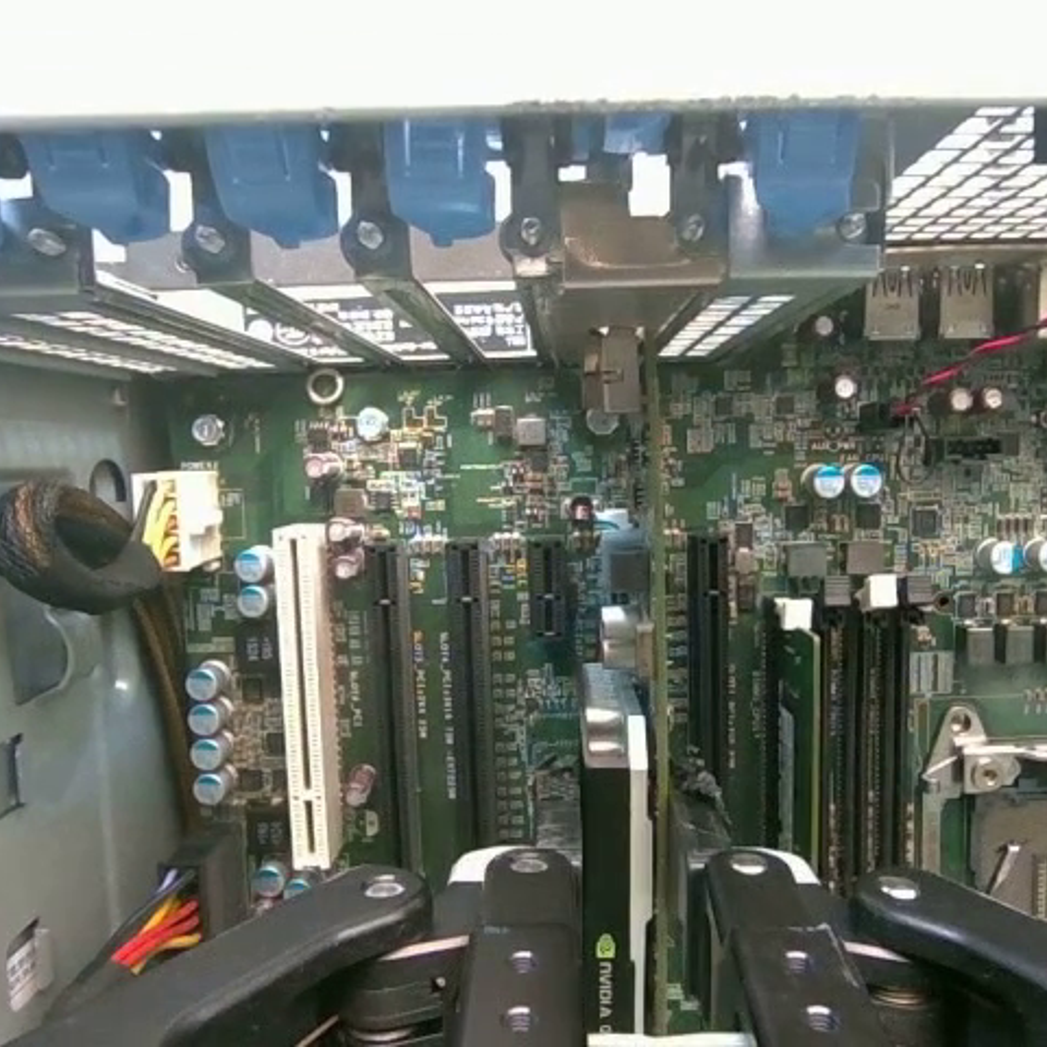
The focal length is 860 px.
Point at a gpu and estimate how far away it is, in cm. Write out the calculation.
Position in the image: (620, 838)
Edge pixels: (583, 848), (651, 848)
Size in the image = 651 - 583 = 68 px
True size ≈ 1.1 cm
Distance = focal length · true size / size in the image = 860 · 1.1 / 68 = 13.9 cm
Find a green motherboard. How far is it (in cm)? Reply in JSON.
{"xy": [976, 633], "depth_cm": 22.1}
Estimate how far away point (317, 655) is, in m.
0.21
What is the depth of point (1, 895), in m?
0.16
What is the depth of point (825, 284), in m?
0.12
